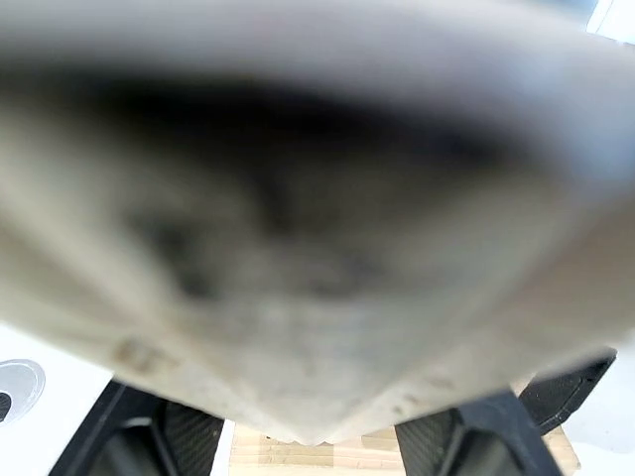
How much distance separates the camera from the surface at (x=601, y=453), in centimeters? Estimated at 23.9 centimeters.
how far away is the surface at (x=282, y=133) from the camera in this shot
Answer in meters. The surface at (x=282, y=133) sits about 0.045 meters away.
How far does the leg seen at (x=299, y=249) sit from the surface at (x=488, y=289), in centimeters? Looks like 3.3 centimeters.
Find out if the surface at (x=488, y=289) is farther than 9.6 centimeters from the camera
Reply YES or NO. NO.
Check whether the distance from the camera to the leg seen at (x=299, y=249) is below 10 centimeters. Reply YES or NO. YES.
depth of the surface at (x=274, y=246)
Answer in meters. 0.050 meters, roughly.
